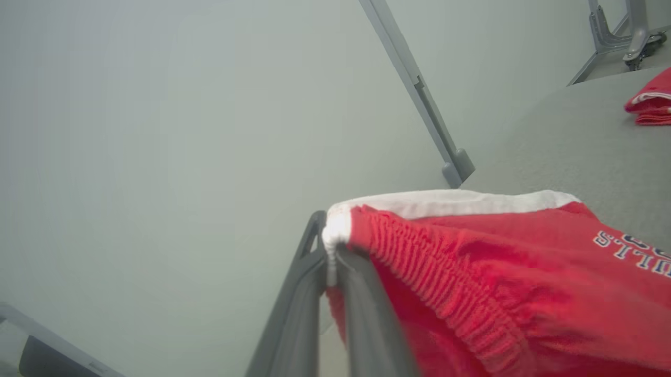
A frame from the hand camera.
Prompt: The surface at (x=562, y=43) farther than the surface at (x=237, y=42) by, in cm? No need to be exact. Just the number.
Response: 47

Prompt: how far the surface at (x=214, y=192) from the surface at (x=253, y=196)
[cm] No need to be exact. Just the number.
Response: 8

Prompt: From where this photo was taken, how far away is the surface at (x=148, y=352), in cm? No need to be exact. Just the number.
Response: 49

Prompt: How much distance separates the camera from the surface at (x=111, y=90), in cm? No need to be exact. Just the number.
Response: 43

Prompt: What's the camera's distance to the surface at (x=253, y=196), in cm? No need to be exact. Just the number.
Response: 56

Prompt: In the actual world, the surface at (x=237, y=42) is how far from the surface at (x=166, y=41), in cm? No need to be exact. Just the number.
Response: 12

Prompt: Give the depth of the surface at (x=166, y=41) relative to the camera. [cm] No need to be exact. Just the number.
Response: 46

Prompt: Depth reading at the surface at (x=214, y=192), in cm? No need to be exact. Just the number.
Response: 52

